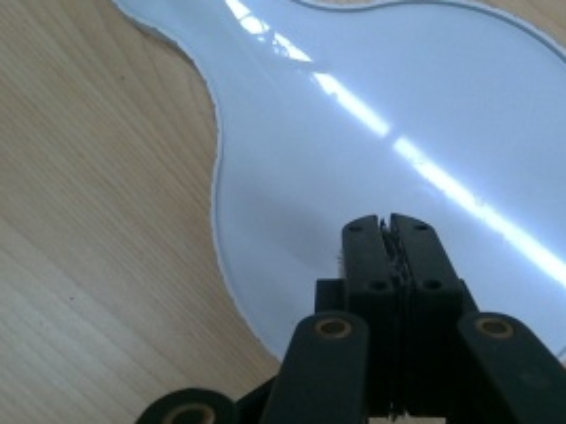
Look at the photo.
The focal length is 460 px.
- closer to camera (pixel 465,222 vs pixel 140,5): Pixel 465,222
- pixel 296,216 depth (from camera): 190 millimetres
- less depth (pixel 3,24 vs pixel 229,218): Pixel 229,218
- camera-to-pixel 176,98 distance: 212 millimetres
